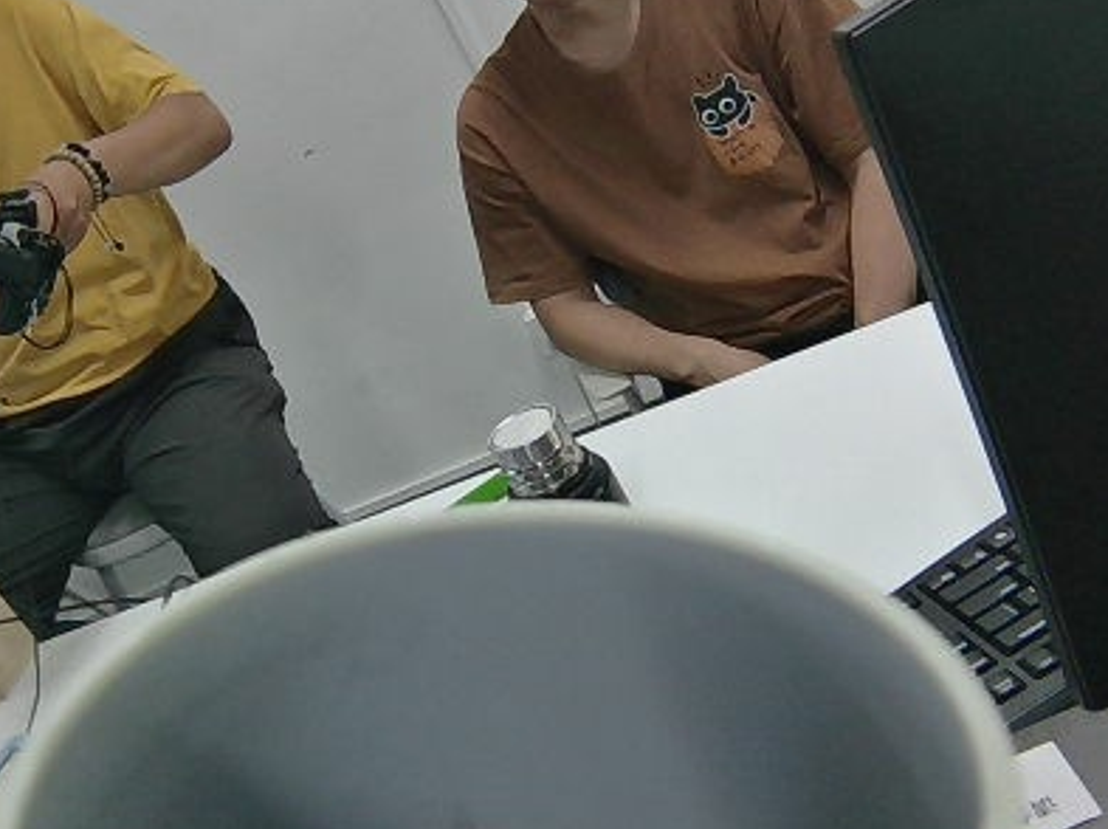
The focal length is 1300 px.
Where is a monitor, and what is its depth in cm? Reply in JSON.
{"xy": [1092, 94], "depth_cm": 41.7}
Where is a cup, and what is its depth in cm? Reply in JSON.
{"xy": [522, 793], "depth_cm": 15.2}
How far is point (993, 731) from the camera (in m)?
0.11
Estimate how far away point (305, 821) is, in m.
0.15
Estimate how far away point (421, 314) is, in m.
2.50
